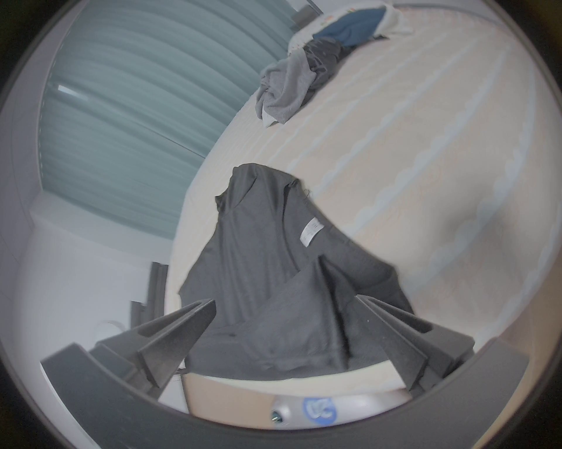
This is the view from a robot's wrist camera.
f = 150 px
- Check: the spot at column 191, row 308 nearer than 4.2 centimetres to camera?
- No
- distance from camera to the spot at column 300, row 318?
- 14.2 centimetres
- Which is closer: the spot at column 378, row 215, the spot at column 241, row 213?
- The spot at column 378, row 215
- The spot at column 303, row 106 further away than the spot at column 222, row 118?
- No
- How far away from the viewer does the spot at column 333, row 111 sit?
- 22.3 centimetres
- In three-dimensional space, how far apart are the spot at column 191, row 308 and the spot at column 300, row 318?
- 11.3 centimetres
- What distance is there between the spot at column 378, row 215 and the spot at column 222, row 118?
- 160.1 centimetres
